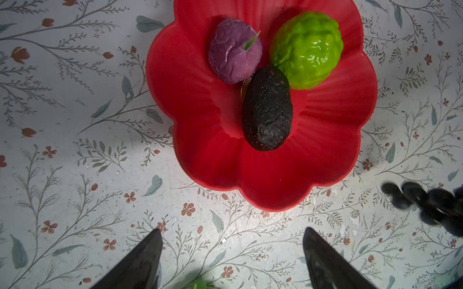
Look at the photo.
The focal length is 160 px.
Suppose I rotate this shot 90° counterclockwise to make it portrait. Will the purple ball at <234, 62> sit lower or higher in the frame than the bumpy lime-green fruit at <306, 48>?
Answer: lower
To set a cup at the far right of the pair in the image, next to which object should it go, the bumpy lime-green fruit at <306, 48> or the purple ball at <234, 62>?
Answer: the bumpy lime-green fruit
